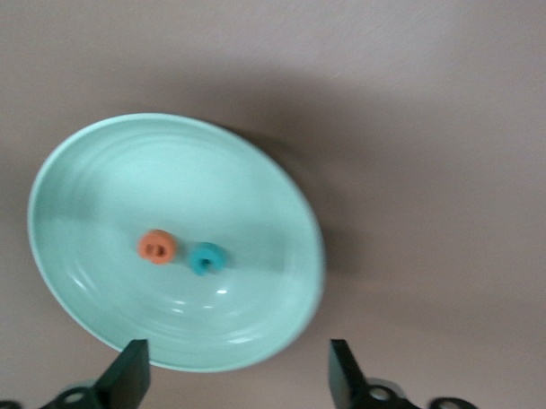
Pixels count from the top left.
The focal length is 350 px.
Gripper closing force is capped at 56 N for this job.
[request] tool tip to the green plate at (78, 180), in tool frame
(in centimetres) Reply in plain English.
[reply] 11.0 cm to the left, 8.2 cm up and 7.0 cm forward to reach the green plate at (78, 180).
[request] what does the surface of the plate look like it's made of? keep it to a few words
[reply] Glossy ceramic or plastic
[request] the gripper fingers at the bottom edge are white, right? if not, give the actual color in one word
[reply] Black
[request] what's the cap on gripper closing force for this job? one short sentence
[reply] The gripper closing force is capped at 56 N.
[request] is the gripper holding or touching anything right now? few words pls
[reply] No, nothing between the fingers
